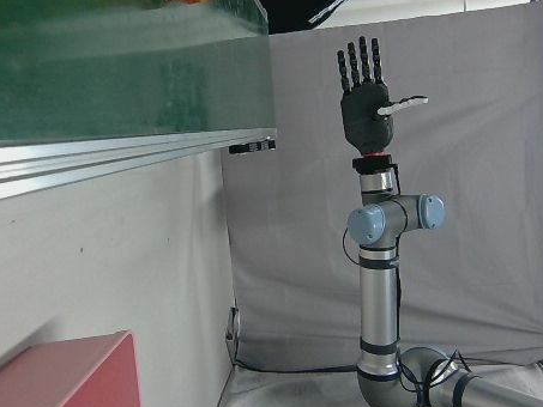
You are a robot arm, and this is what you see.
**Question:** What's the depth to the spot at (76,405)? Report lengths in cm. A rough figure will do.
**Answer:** About 59 cm.

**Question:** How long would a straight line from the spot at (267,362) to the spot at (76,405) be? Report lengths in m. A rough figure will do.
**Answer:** About 1.11 m.

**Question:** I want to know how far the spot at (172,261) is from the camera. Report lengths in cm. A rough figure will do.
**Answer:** About 107 cm.

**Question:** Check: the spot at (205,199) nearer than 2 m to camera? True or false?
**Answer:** True.

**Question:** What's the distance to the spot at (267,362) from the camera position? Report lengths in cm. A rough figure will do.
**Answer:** About 166 cm.

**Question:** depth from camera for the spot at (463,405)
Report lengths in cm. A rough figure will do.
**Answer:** About 119 cm.

